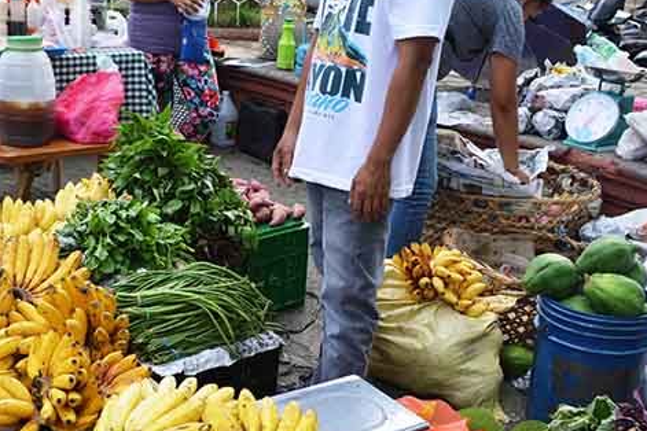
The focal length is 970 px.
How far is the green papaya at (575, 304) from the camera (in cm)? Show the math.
Endpoints: (561, 301), (593, 311)
Real size ≈ 13.1 cm
Size in the image = √((593 - 561)² + (311 - 301)²) = 34 px
Distance = focal length · real size / size in the image = 970 · 13.1 / 34 = 373.7 cm
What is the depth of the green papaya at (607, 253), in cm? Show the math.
Endpoints: (576, 258), (638, 259)
Real size ≈ 24.7 cm
Size in the image = √((638 - 576)² + (259 - 258)²) = 62 px
Distance = focal length · real size / size in the image = 970 · 24.7 / 62 = 386.4 cm
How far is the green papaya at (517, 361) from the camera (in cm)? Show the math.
Endpoints: (513, 343), (513, 380)
Real size ≈ 16.9 cm
Size in the image = 380 - 343 = 37 px
Distance = focal length · real size / size in the image = 970 · 16.9 / 37 = 443.1 cm
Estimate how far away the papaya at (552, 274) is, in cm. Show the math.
Endpoints: (523, 279), (582, 278)
Real size ≈ 23.3 cm
Size in the image = √((582 - 523)² + (279 - 278)²) = 59 px
Distance = focal length · real size / size in the image = 970 · 23.3 / 59 = 383.1 cm
